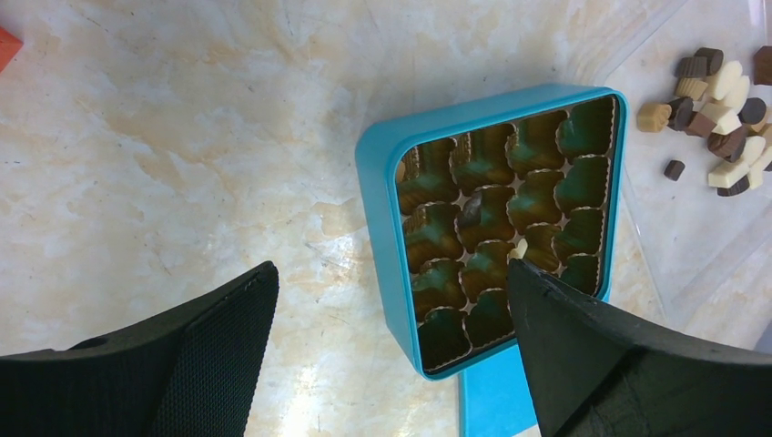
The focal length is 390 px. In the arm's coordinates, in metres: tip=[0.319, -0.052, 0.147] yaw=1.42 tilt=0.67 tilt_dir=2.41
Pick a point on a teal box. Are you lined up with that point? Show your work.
Teal box: at (395, 136)
Going straight down, the gripper lands at: (313, 190)
Error right in the image ≈ 0.041 m
Error up in the image ≈ 0.039 m
Image right, in the arm's axes = (cos(yaw), sin(yaw)) = (cos(1.42), sin(1.42)) = (0.150, 0.989)
Image up, in the arm's axes = (-sin(yaw), cos(yaw)) = (-0.989, 0.150)
Move = error right × image right + error up × image up = 0.041 × (0.150, 0.989) + 0.039 × (-0.989, 0.150) = (-0.032, 0.046) m
Target = tip + move = (0.319, -0.052) + (-0.032, 0.046) = (0.287, -0.006) m
Length of the move = √((-0.032)² + 0.046²) = 0.056 m
Lined up (within 0.02 m)? 0.056 ≥ 0.02, so no
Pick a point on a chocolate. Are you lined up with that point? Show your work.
Chocolate: at (711, 54)
Going straight down, the gripper lands at: (313, 190)
Error right in the image ≈ 0.356 m
Error up in the image ≈ 0.097 m
Image right, in the arm's axes = (cos(yaw), sin(yaw)) = (cos(1.42), sin(1.42)) = (0.150, 0.989)
Image up, in the arm's axes = (-sin(yaw), cos(yaw)) = (-0.989, 0.150)
Move = error right × image right + error up × image up = 0.356 × (0.150, 0.989) + 0.097 × (-0.989, 0.150) = (-0.043, 0.367) m
Target = tip + move = (0.319, -0.052) + (-0.043, 0.367) = (0.276, 0.315) m
Length of the move = √((-0.043)² + 0.367²) = 0.370 m
Lined up (within 0.02 m)? 0.370 ≥ 0.02, so no
